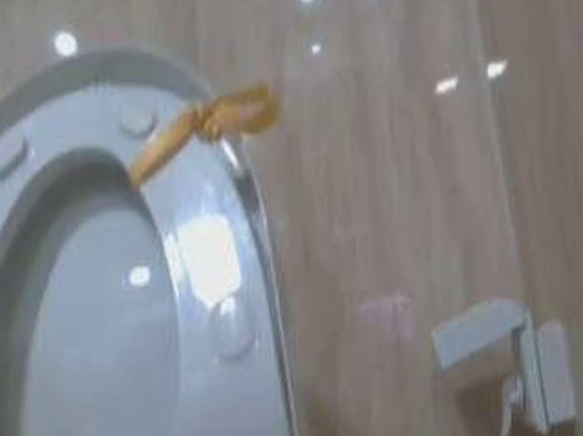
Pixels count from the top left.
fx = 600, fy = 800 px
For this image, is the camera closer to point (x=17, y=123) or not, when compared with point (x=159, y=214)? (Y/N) N
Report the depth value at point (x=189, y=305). It's 528 millimeters away.
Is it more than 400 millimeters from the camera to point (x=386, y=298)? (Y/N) Y
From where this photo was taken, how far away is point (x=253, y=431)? Its depth is about 464 millimeters.
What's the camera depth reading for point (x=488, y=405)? The depth is 800 millimeters.
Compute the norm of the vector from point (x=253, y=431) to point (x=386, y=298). I get 431 millimeters.
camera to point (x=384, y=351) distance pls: Maybe 846 millimeters.
